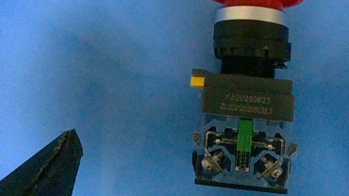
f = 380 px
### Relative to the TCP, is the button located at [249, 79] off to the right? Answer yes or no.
Yes.

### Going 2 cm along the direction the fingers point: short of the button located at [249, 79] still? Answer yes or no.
Yes.

